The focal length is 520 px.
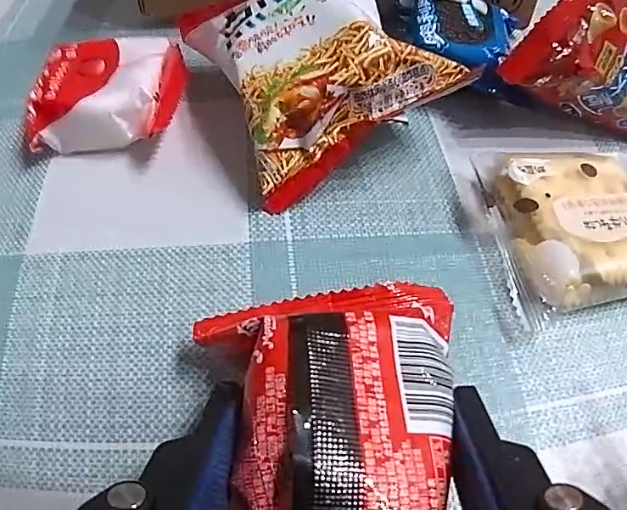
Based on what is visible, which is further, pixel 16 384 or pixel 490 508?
pixel 16 384

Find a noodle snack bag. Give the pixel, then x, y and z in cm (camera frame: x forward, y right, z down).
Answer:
(327, 79), at (16.9, 0.4, -6.0)

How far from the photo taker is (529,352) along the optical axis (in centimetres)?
15.4

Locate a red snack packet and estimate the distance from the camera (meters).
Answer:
[340,435], 0.091 meters

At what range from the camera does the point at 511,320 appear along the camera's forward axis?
160 mm

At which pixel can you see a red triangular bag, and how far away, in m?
(595, 62), 0.188 m

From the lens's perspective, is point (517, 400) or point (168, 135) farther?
point (168, 135)

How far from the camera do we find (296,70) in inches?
6.76

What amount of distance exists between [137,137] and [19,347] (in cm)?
9.0

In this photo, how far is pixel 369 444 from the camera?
90mm

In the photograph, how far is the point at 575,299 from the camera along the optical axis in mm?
156

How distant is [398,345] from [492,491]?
3.8 cm

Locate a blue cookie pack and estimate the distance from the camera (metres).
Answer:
(450, 28), 0.212 metres

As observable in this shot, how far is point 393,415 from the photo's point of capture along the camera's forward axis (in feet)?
0.309

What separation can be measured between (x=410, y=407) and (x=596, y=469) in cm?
8.4

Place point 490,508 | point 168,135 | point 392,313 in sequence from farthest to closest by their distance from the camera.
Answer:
point 168,135
point 392,313
point 490,508

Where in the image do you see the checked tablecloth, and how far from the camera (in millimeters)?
(22, 274), 162 millimeters

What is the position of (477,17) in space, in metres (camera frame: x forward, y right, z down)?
(0.216, 0.075, -0.113)

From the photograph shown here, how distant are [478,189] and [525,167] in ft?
0.068

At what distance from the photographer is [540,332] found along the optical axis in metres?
0.158

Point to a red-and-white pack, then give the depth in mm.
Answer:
[103, 96], 182 mm

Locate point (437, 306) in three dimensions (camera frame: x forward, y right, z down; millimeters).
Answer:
(117, 29, 12)

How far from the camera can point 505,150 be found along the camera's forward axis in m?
0.208
